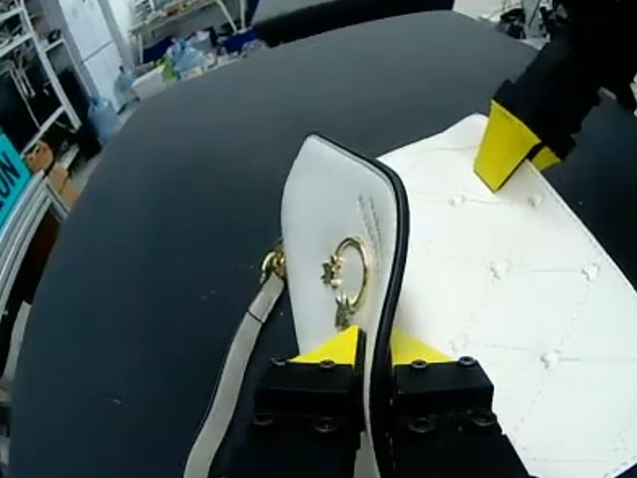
proximity winner the white strap at (236, 376) vs the surface at (86, 299) ... The white strap at (236, 376).
the surface at (184, 321)/the surface at (416, 256) closer to camera ... The surface at (416, 256).
the surface at (353, 39) distance from viewpoint ... 504 millimetres.
depth reading for the surface at (385, 373) ... 101 millimetres.
the surface at (436, 165) or the surface at (486, 444) nearer camera ... The surface at (486, 444).
dist the white strap at (236, 376) to the surface at (385, 373) ... 113 millimetres.
